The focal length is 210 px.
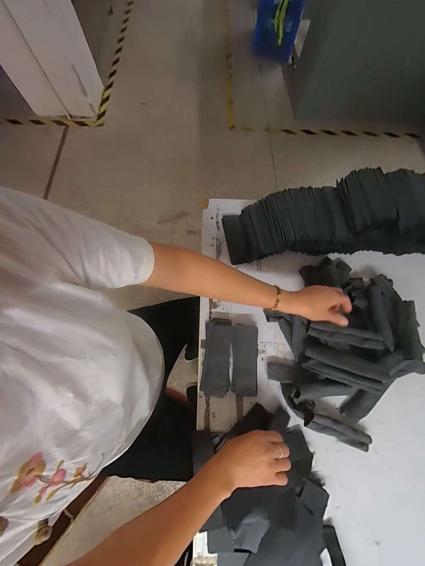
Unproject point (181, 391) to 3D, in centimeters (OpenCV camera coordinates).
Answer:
(-17.1, 60.5, 115.8)

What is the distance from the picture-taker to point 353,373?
422mm

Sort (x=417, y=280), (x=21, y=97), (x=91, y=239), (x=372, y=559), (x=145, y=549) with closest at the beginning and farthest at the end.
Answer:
(x=91, y=239)
(x=145, y=549)
(x=372, y=559)
(x=417, y=280)
(x=21, y=97)

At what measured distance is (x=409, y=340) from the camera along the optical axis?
17.20 inches

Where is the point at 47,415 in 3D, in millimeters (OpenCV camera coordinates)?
(-172, 138, 216)

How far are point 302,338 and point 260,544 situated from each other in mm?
390

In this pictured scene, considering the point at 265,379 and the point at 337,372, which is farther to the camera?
the point at 265,379

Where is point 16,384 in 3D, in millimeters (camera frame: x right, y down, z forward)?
(-176, 92, 186)

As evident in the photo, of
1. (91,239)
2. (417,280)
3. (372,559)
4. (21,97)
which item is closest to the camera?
(91,239)

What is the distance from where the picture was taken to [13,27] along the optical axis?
132.9cm

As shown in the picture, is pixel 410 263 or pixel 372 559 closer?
pixel 372 559

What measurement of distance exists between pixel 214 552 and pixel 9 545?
15.06 inches

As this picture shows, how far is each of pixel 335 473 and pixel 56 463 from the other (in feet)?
1.687

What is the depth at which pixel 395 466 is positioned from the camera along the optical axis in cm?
43.6

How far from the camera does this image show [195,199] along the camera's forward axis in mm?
1745

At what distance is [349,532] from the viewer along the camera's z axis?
15.64 inches

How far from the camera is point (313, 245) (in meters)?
0.533

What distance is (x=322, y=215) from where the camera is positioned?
0.505 metres

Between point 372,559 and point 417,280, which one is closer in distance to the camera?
point 372,559

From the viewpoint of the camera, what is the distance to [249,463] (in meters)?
0.352

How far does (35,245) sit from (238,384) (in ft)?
1.433

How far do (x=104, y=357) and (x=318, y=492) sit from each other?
0.493 meters

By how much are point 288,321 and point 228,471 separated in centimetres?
32.2
